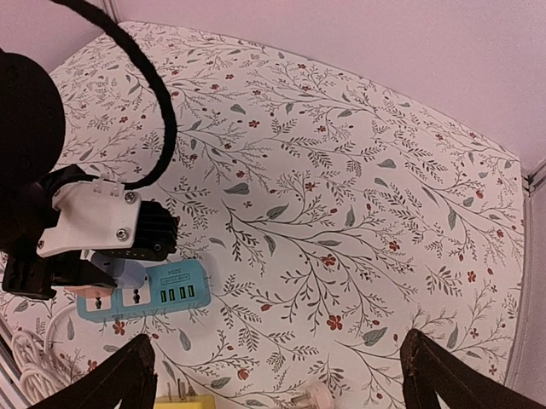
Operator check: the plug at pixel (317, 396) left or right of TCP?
right

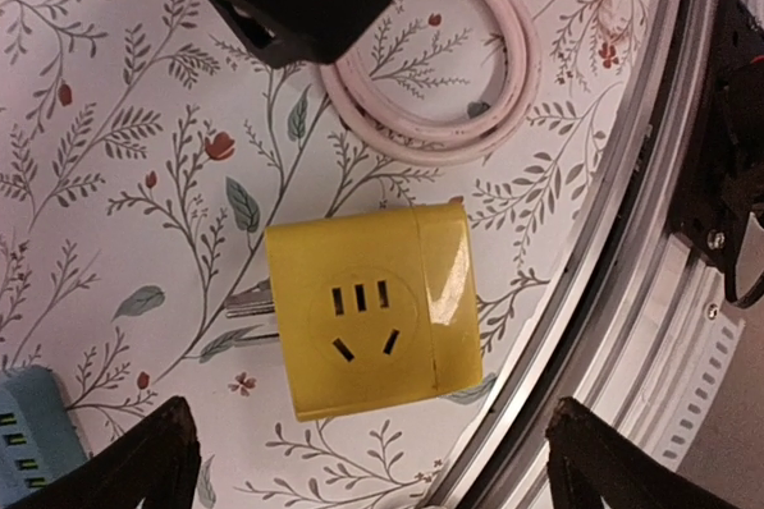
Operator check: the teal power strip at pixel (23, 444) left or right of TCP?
left

